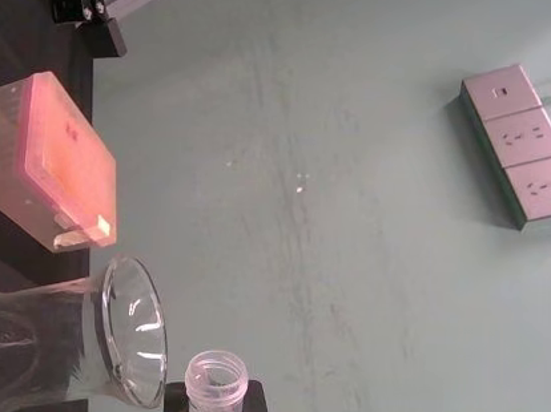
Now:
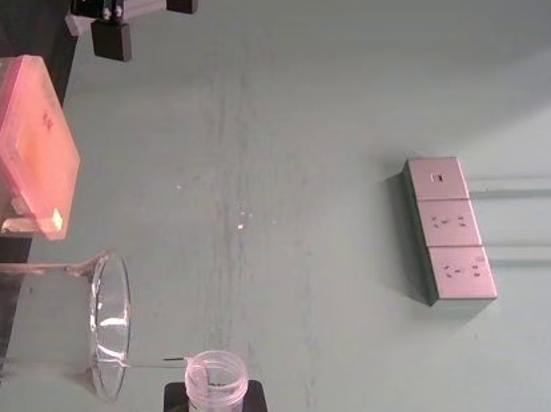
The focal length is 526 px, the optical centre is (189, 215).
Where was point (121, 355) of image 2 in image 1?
[161, 356]
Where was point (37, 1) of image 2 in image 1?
[43, 17]
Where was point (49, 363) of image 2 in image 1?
[80, 382]
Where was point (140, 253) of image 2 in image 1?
[205, 237]
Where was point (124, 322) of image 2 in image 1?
[157, 324]
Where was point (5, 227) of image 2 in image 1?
[58, 244]
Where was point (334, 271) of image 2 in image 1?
[407, 215]
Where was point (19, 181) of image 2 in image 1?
[55, 197]
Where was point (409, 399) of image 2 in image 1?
[515, 331]
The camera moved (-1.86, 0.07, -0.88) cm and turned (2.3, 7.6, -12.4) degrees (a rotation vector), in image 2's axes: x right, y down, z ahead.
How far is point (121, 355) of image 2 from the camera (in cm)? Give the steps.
Same point in image 1: (161, 356)
Lens distortion: small
Corrected for the turn = (161, 356) rotated by (-2.3, -7.6, 12.4) degrees = (57, 365)
Shift in x = 57 - 121 = -64 px
Pixels from centre = 57 - 189 = -132 px
Depth = (focal length * move right - pixels from centre * move ahead) / shift = (526 * (-1.86) - (-132) * (-0.88)) / (-64) = (-978.36 - 116.16) / (-64) = -1094.52 / (-64) = 17.1 cm
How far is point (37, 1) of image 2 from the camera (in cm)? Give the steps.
Same point in image 1: (43, 17)
Lens distortion: small
Corrected for the turn = (43, 17) rotated by (-2.3, -7.6, 12.4) degrees = (14, -2)
Shift in x = 14 - 37 = -23 px
Pixels from centre = 14 - 189 = -175 px
Depth = (focal length * move right - pixels from centre * move ahead) / shift = (526 * (-1.86) - (-175) * (-0.88)) / (-23) = (-978.36 - 154) / (-23) = -1132.36 / (-23) = 49.2 cm
